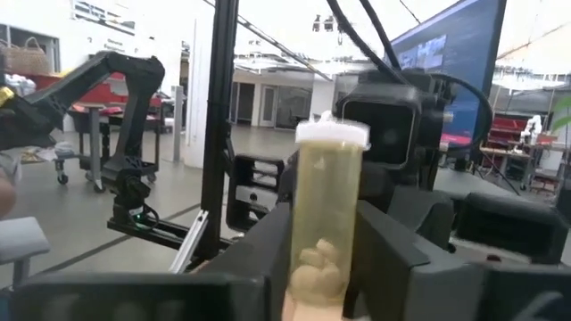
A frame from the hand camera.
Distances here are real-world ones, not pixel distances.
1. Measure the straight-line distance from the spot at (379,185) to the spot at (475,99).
71.8 cm
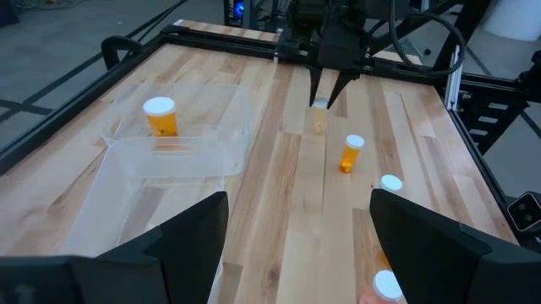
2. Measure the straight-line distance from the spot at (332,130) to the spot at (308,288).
30.7 cm
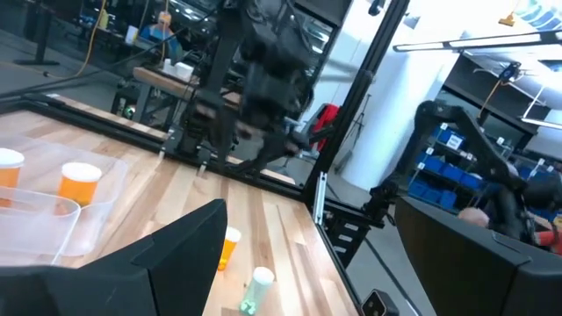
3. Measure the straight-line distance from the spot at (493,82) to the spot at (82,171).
607.7 cm
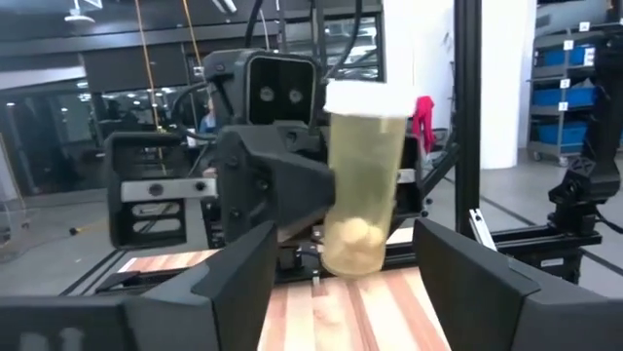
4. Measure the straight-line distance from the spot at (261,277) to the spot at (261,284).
0.2 cm
